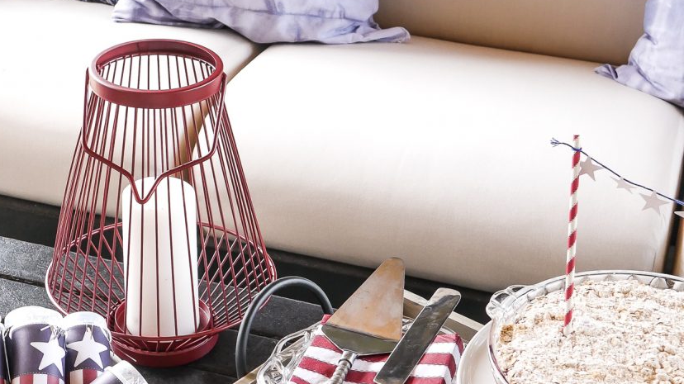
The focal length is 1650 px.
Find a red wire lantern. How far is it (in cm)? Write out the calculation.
Pixel: (157, 207)
Endpoints: (150, 42), (163, 366)
Apparent span = sqrt((163 - 150)**2 + (366 - 42)**2) = 324 px
Actual span ~ 35.7 cm
Depth = focal length * actual span / apparent span = 1650 * 35.7 / 324 = 181.8 cm
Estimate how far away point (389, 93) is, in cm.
219.0
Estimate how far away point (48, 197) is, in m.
2.202
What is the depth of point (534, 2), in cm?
240.1
